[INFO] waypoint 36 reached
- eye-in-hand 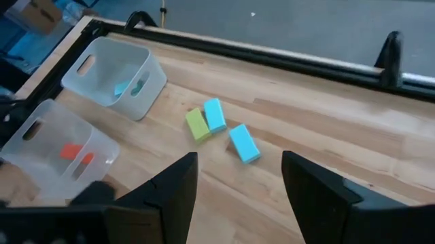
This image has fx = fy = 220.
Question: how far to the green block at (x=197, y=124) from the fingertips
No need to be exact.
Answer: 30 cm

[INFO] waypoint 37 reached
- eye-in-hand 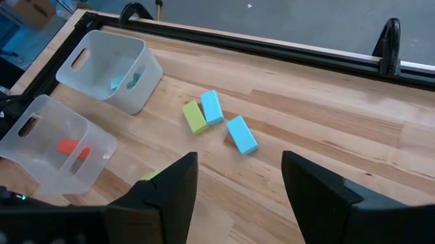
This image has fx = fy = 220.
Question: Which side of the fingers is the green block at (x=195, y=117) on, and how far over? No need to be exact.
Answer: left by 6 cm

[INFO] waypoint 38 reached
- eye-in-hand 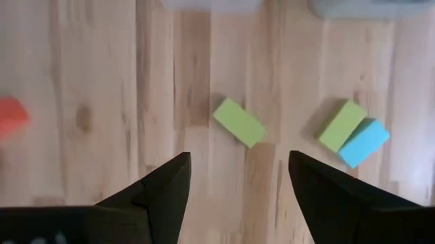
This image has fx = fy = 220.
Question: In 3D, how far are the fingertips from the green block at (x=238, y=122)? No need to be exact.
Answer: 15 cm

